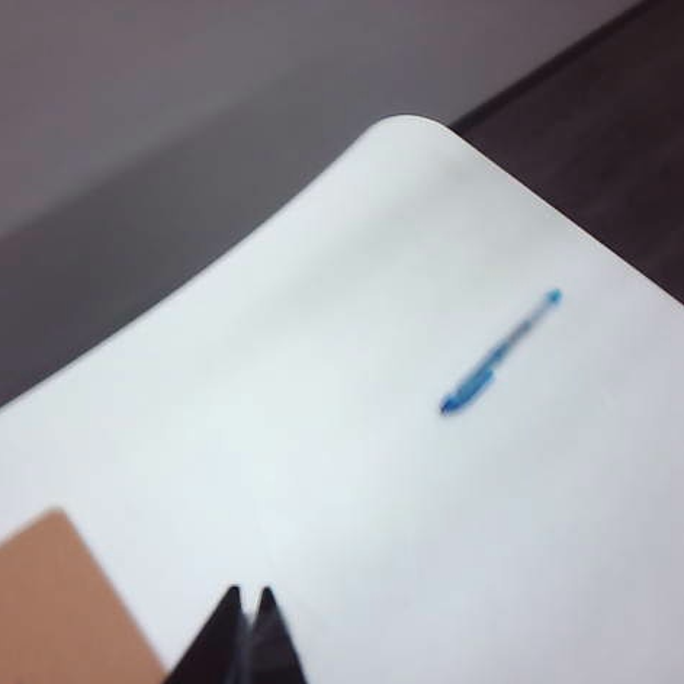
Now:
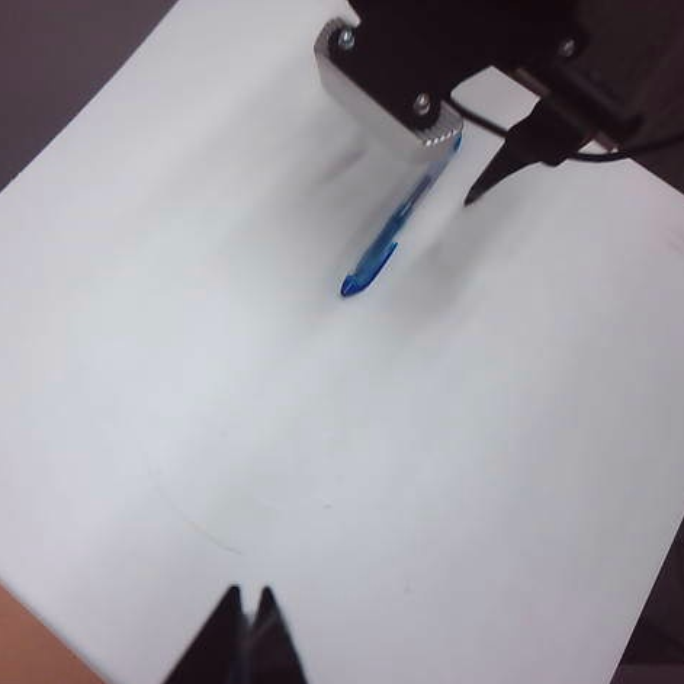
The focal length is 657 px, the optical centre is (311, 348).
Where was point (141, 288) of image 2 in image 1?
[274, 379]
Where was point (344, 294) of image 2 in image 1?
[444, 412]
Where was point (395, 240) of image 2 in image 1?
[492, 369]
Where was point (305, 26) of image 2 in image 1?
[436, 191]
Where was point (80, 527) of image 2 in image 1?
[195, 568]
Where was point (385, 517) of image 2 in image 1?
[457, 614]
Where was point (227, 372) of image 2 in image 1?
[334, 459]
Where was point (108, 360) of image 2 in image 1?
[239, 433]
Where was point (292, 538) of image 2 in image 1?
[371, 615]
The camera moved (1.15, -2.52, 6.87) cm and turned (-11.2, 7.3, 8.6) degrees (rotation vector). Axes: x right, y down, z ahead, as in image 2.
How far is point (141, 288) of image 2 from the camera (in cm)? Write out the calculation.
In image 1: (274, 379)
Lens distortion: small
Corrected for the turn = (274, 379) rotated by (11.2, -7.3, -8.6) degrees = (184, 261)
Disparity in x = 184 - 141 = 43 px
Pixels from centre = 184 - 311 = -127 px
Depth = (focal length * move right - pixels from centre * move ahead) / disparity = (657 * 1.15 - (-127) * 6.87) / 43 = (755.55 - (-872.49)) / 43 = 1628.04 / 43 = 37.9 cm
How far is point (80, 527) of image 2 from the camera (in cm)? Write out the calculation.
In image 1: (195, 568)
Lens distortion: small
Corrected for the turn = (195, 568) rotated by (11.2, -7.3, -8.6) degrees = (139, 457)
Disparity in y = 457 - 527 = -70 px
Pixels from centre = 457 - 348 = 109 px
Depth = (focal length * move down - pixels from centre * move ahead) / disparity = (657 * (-2.52) - 109 * 6.87) / (-70) = (-1655.64 - 748.83) / (-70) = -2404.47 / (-70) = 34.3 cm
